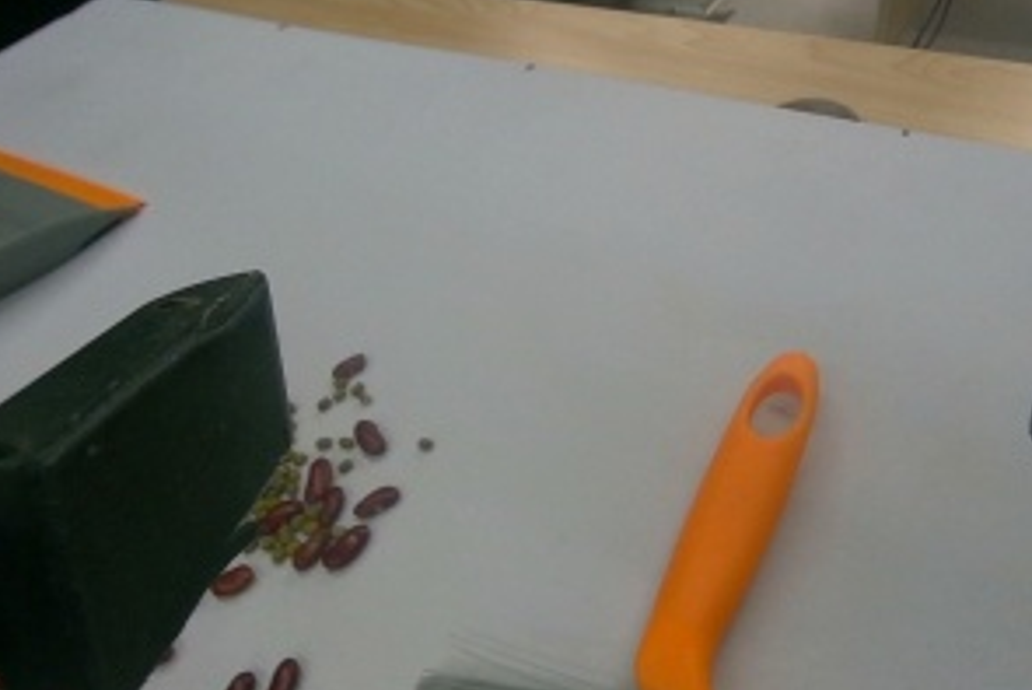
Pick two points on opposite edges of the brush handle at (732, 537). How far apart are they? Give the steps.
Real size ≈ 2.4 cm
Endpoints: (685, 522), (768, 549)
Apparent size = √((768 − 685)² + (549 − 522)²) = 87 px
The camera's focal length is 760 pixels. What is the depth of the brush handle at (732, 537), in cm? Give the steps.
Distance from the camera = focal length × real size ÷ apparent size = 760 × 2.4 ÷ 87 = 21.0 cm
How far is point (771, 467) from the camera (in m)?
0.220
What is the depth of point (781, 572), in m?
0.215
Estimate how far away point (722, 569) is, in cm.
20.4
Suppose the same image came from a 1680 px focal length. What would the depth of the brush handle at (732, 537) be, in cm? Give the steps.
Distance from the camera = focal length × real size ÷ apparent size = 1680 × 2.4 ÷ 87 = 46.3 cm
